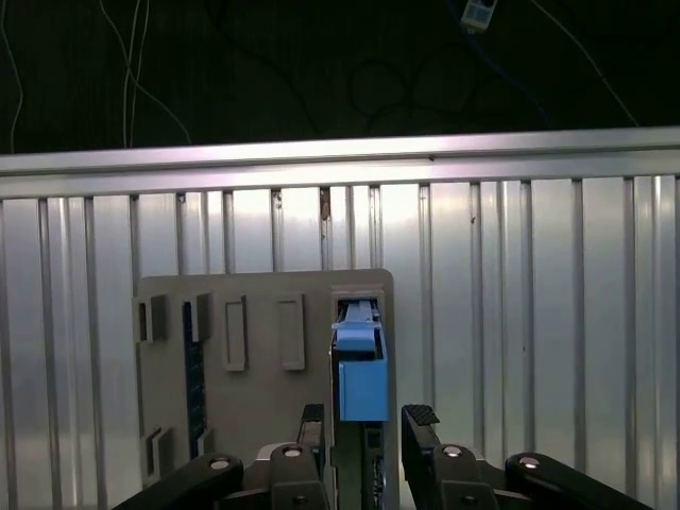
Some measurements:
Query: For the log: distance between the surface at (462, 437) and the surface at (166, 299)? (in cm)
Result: 26.3 centimetres
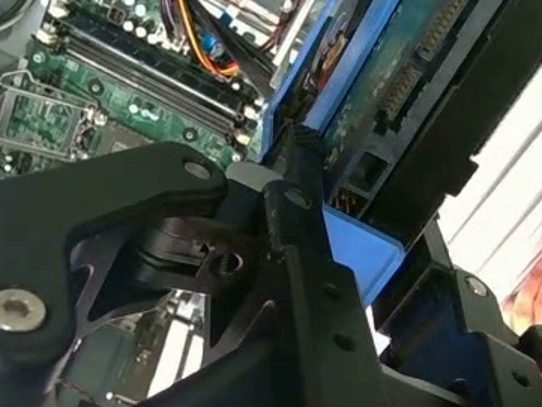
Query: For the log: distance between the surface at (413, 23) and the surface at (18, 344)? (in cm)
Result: 9.7 centimetres
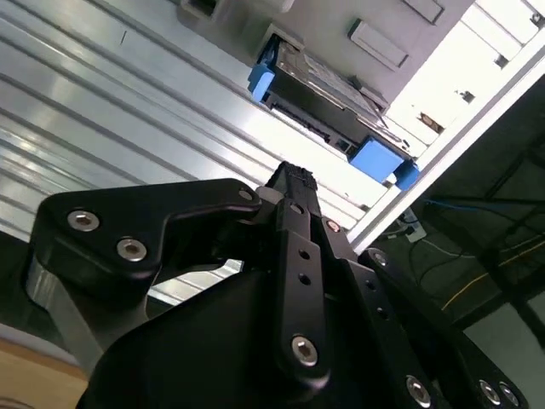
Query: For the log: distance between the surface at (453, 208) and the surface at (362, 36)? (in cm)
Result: 121.8 centimetres
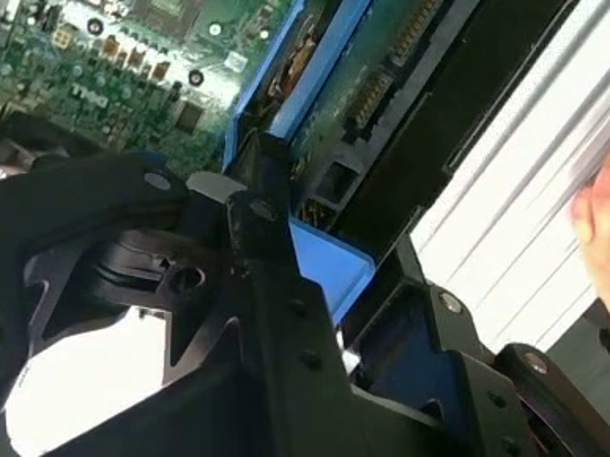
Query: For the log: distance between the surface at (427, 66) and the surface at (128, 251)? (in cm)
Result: 6.6 centimetres
